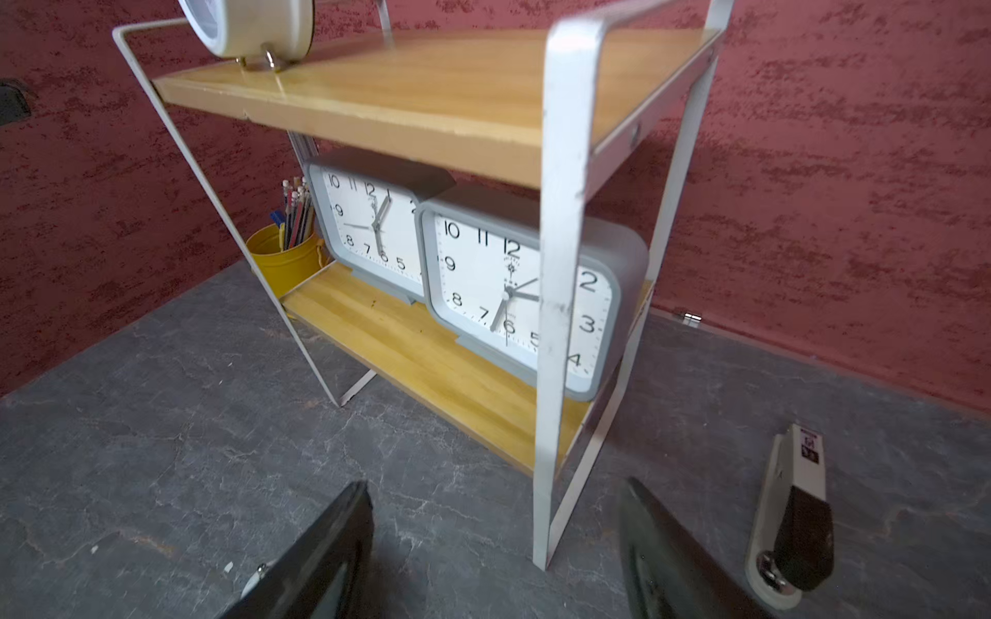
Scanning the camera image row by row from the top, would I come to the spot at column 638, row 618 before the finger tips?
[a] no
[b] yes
a
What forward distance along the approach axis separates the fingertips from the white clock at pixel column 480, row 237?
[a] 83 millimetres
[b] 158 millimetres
b
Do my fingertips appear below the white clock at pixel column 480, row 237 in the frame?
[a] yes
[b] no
a
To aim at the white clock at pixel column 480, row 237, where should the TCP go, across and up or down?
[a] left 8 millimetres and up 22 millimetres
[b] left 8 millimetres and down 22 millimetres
a
